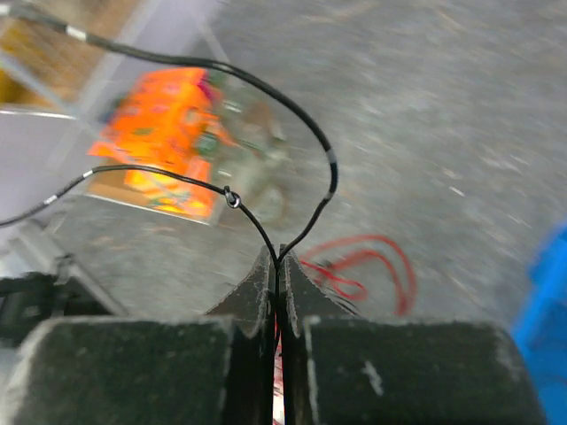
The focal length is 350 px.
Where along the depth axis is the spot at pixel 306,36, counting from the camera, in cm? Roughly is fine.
I'd estimate 61 centimetres.
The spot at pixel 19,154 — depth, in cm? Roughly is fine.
I'd say 61 centimetres.
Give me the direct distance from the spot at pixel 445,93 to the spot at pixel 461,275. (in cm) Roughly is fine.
Straight line: 25 centimetres.
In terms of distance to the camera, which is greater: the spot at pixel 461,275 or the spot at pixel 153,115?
That would be the spot at pixel 153,115.
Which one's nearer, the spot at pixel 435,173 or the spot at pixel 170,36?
Looks like the spot at pixel 435,173.
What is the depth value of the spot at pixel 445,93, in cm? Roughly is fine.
It's 46 centimetres away.
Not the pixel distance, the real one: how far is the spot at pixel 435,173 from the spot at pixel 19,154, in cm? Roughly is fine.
roughly 68 centimetres
